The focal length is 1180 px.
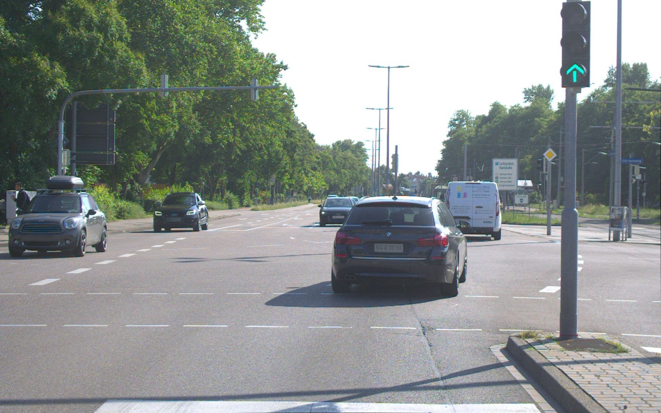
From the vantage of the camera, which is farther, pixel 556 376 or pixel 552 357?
pixel 552 357

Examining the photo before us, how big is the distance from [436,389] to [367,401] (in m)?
0.76

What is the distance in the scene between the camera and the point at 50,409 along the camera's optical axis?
822 cm

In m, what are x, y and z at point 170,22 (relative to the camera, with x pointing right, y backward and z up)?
(-7.23, -54.17, 8.22)

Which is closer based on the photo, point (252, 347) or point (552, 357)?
point (552, 357)

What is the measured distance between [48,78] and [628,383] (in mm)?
37913

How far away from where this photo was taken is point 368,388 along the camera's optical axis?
9.14 meters

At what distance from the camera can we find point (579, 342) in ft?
36.1

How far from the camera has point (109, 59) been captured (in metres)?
50.8

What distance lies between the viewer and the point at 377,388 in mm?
9100

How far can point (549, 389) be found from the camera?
30.3 feet

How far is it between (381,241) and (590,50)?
593 cm

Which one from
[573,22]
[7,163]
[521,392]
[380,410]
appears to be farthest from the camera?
[7,163]

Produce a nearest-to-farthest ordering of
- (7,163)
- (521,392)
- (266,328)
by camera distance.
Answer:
(521,392), (266,328), (7,163)

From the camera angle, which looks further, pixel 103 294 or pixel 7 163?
pixel 7 163

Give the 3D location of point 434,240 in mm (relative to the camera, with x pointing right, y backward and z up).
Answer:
(1461, -16192, -524)

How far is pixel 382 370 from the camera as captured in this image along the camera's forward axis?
10042 millimetres

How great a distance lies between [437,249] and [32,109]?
31313 mm

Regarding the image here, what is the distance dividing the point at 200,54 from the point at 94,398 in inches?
1865

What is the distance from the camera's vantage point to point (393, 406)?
8373 millimetres

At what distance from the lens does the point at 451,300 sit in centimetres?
1666

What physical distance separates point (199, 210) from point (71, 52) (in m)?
8.39

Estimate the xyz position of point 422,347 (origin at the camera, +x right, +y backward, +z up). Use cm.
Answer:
(92, -1157, -141)
